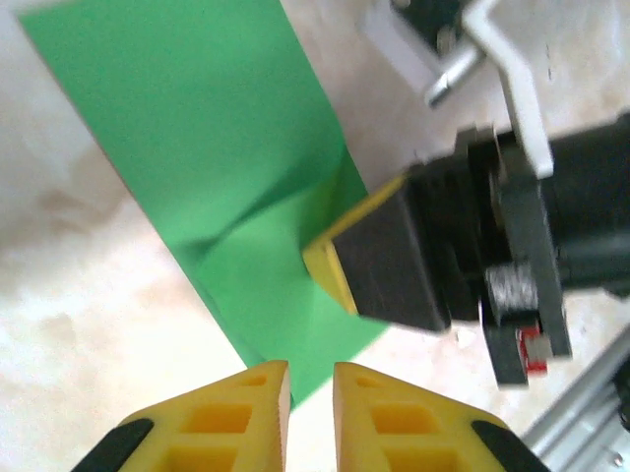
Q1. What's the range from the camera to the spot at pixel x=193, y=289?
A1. about 17.0cm

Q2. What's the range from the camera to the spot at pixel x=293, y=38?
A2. about 17.6cm

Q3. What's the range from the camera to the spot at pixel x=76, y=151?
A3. about 14.6cm

